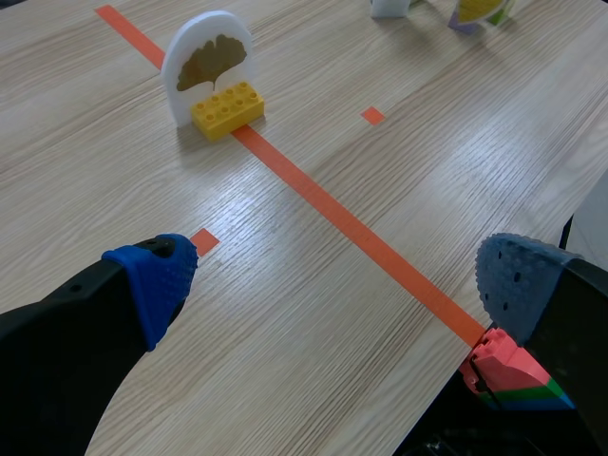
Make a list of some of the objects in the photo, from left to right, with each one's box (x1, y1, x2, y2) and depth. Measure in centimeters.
1. white block: [161, 11, 254, 126]; 27.9 cm
2. yellow toy brick: [191, 82, 264, 141]; 34.1 cm
3. red toy brick: [460, 329, 551, 393]; 24.1 cm

